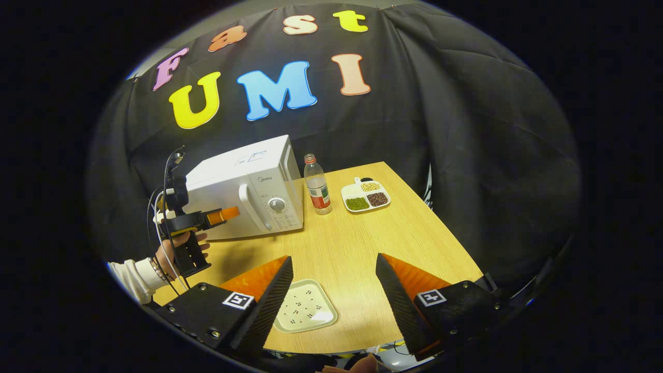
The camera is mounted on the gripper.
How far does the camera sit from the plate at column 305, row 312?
10.1 inches or so.
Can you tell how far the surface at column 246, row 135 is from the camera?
About 25.6 inches from the camera.
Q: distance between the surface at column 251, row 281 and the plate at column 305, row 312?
Roughly 11.0 inches in a straight line.
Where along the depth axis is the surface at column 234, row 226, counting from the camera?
Roughly 17.1 inches from the viewpoint.
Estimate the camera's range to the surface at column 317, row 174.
It's about 18.1 inches away.
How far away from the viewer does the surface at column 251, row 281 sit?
The camera is 3.6 inches from the surface at column 251, row 281.
